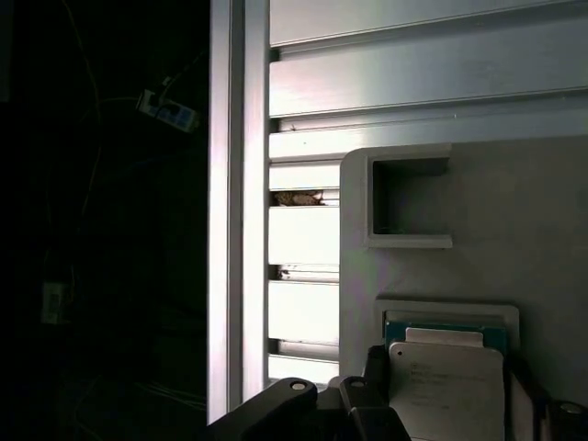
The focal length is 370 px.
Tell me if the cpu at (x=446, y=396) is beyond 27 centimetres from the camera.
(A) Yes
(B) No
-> (B) No
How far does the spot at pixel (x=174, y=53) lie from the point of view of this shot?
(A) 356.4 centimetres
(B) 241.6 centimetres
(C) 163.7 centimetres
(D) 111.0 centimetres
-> (D) 111.0 centimetres
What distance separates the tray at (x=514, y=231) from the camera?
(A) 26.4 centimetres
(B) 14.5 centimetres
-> (B) 14.5 centimetres
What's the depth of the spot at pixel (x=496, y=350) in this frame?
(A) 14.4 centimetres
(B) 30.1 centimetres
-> (A) 14.4 centimetres
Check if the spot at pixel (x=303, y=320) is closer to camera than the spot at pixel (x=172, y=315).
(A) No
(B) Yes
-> (B) Yes
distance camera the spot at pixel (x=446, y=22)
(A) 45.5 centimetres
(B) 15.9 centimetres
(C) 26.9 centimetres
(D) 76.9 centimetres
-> (B) 15.9 centimetres
